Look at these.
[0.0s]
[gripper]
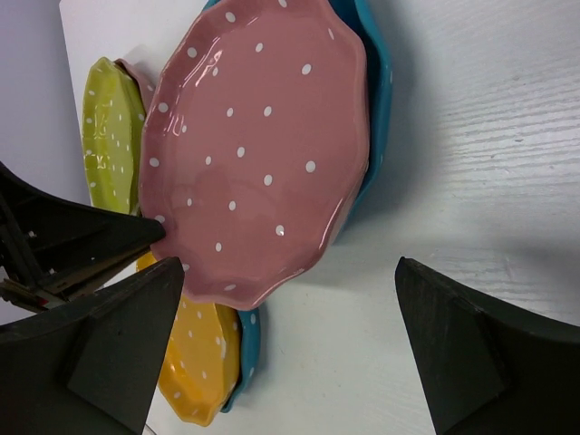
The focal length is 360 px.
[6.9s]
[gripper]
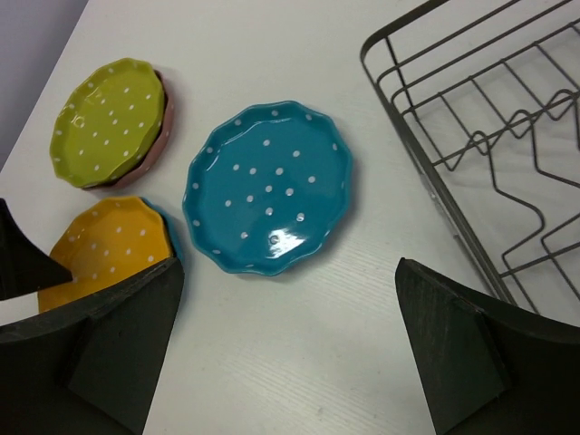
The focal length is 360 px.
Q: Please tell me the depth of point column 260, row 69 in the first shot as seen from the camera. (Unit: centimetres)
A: 21.9
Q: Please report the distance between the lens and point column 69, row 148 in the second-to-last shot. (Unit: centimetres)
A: 63.5
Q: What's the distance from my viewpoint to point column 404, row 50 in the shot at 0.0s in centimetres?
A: 18.0
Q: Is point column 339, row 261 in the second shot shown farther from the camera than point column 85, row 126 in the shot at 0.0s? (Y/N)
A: N
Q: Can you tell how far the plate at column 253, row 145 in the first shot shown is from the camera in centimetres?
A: 22.2
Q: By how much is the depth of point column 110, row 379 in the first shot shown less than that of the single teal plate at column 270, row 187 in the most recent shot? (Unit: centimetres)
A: 29.8
